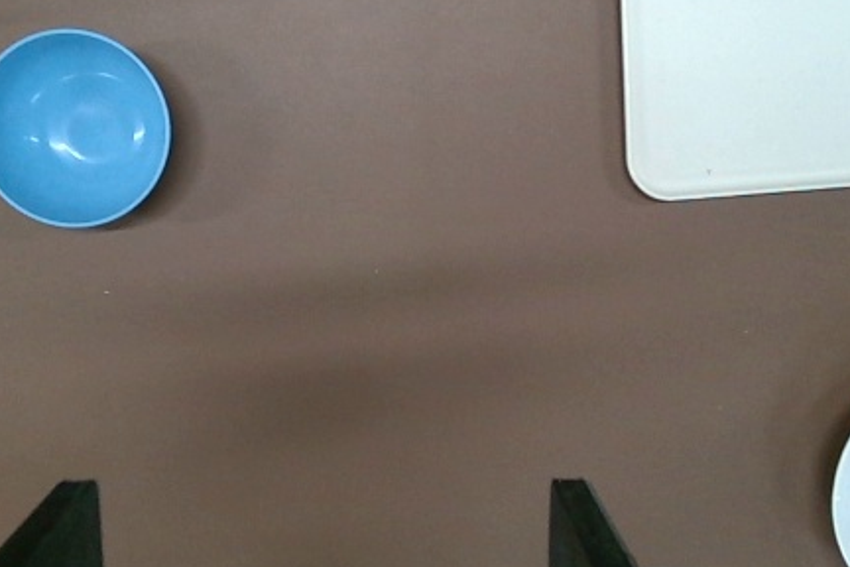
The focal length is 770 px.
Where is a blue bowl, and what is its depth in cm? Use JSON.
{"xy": [69, 115], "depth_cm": 55.1}
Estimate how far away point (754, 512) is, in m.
0.611
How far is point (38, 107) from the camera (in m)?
0.542
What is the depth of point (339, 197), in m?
0.575
